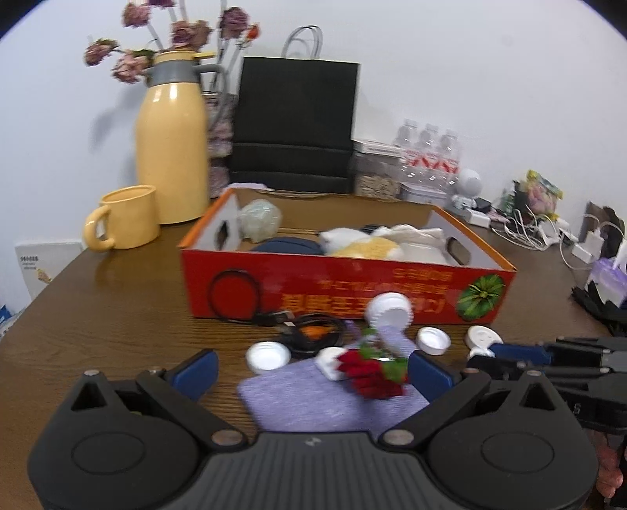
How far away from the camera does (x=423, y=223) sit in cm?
45.6

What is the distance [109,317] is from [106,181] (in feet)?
2.11

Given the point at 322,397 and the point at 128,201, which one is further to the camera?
the point at 128,201

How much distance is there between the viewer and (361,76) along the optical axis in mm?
578

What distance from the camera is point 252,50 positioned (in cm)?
52.1

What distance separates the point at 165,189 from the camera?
0.42 m

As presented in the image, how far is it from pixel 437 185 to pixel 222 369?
2.284 ft

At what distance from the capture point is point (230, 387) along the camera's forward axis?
19.7 centimetres

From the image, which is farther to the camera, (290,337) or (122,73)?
(122,73)

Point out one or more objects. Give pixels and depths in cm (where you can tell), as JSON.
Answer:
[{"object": "black paper bag", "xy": [294, 121], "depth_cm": 53.8}, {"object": "red cardboard box", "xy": [348, 290], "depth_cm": 24.7}, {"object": "black cable", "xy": [306, 325]}, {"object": "red artificial flower", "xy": [372, 372], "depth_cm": 17.7}, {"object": "yellow mug", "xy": [125, 218], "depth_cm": 34.5}, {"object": "yellow jug", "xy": [172, 149], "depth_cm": 39.6}]

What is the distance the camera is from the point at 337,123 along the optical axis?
54.0 centimetres

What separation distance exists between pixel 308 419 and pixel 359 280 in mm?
123

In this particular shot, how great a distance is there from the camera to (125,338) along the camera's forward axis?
22.1 centimetres

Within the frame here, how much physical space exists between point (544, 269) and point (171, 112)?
2.462 ft

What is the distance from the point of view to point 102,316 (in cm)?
24.1

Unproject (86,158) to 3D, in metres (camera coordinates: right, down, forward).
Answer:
(-0.662, -0.363, 0.592)

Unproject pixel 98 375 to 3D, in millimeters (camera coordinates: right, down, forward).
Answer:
(-74, 31, 76)
